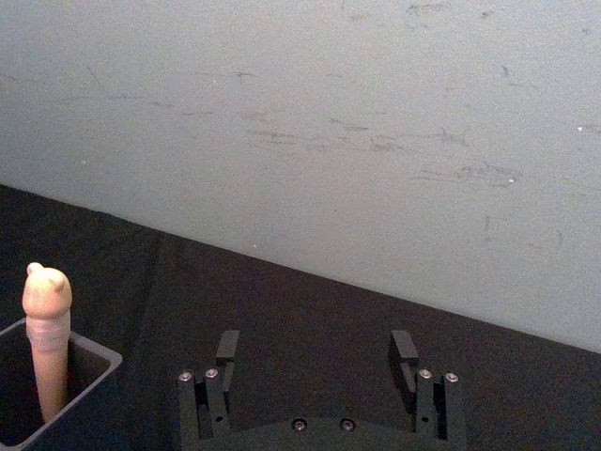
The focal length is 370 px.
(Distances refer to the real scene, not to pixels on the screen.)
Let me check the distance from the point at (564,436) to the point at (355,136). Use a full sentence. Taking depth into account, the point at (564,436) and the point at (355,136) are 0.305 m apart.
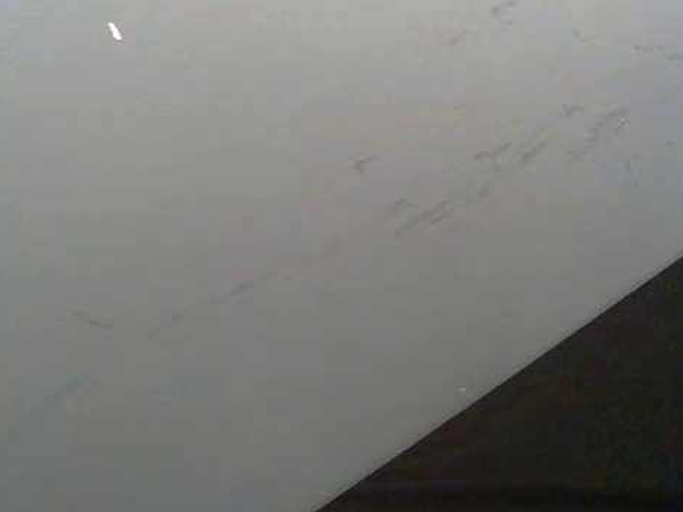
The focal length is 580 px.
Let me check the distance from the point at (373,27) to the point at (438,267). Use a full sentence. Taking depth into account, the point at (373,27) and the point at (438,267) are 0.178 m apart.
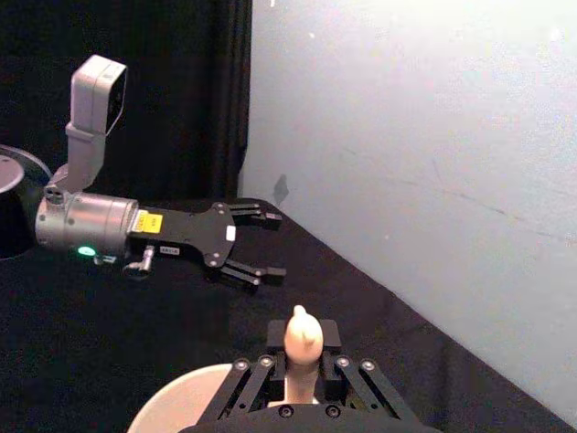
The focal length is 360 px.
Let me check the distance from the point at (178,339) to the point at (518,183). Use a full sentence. Taking depth into account, the point at (178,339) and the point at (518,183) are 0.405 m apart.
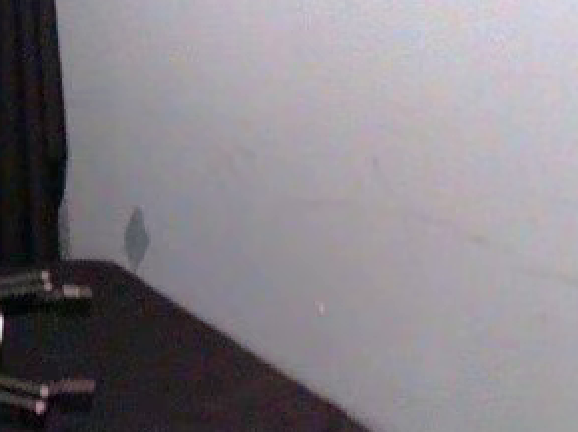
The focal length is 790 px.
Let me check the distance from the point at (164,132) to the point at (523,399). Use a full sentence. Taking depth into account, the point at (164,132) and the point at (523,399) are 0.474 m apart.
